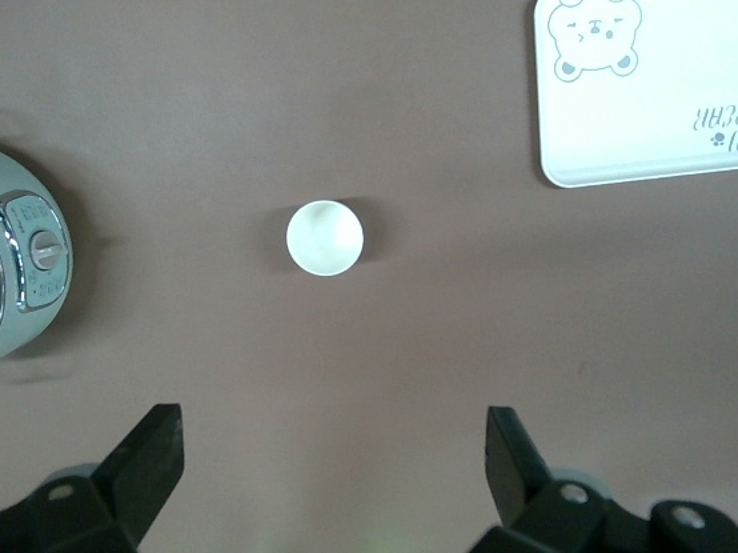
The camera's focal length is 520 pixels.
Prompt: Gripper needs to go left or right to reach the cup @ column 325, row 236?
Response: left

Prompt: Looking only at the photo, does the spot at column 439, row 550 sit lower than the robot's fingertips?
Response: yes

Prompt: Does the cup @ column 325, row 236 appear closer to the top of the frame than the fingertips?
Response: yes

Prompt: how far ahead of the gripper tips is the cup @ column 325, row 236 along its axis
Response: 15.8 in

